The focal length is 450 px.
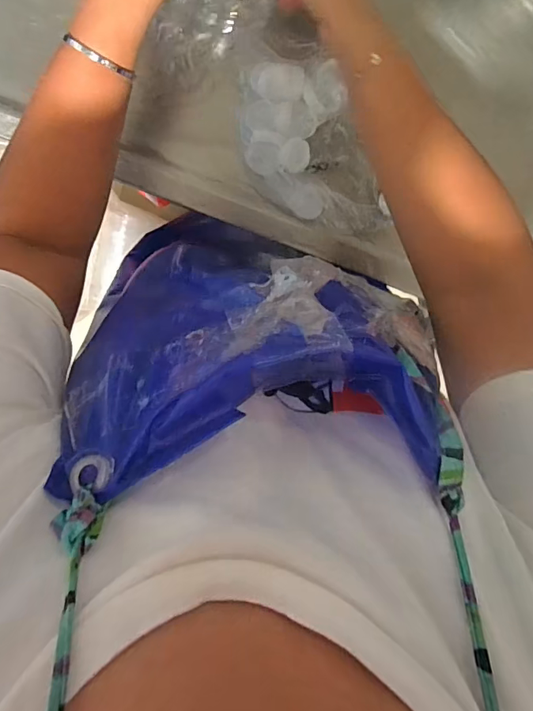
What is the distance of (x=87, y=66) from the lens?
26.6cm

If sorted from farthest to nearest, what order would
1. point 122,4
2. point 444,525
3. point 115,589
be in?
point 122,4, point 444,525, point 115,589

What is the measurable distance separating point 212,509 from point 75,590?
0.167 feet

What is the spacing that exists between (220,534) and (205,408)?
1.89 inches

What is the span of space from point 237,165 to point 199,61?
107 millimetres

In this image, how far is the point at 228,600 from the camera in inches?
6.68

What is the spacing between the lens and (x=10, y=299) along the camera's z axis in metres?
0.242

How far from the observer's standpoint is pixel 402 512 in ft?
0.678

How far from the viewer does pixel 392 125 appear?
0.307m

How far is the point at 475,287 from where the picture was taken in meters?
0.309

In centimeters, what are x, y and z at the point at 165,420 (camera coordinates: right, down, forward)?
(-4.2, 2.4, 19.2)

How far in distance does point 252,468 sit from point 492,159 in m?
0.441

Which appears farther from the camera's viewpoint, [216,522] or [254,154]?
[254,154]

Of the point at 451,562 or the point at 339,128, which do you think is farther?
the point at 339,128

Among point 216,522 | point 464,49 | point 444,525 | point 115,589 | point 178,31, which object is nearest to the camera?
point 115,589

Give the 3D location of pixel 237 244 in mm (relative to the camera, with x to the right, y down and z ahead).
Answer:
(-37, -137, 523)

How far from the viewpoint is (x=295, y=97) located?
398 mm

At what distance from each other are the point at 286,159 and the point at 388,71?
13.9cm

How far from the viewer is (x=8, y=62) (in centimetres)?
38.4

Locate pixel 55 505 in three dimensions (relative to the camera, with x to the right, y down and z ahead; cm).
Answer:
(-7.8, 5.2, 17.6)

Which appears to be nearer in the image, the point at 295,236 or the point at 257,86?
the point at 257,86

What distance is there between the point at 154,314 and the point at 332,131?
291 millimetres

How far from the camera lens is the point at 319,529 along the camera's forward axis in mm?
191
